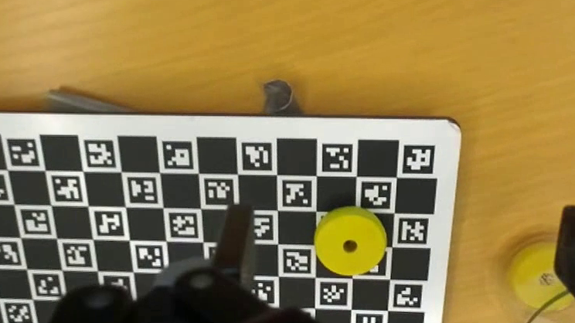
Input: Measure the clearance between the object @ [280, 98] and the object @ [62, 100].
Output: 69 millimeters
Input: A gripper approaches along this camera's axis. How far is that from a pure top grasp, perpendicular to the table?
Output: 18 degrees
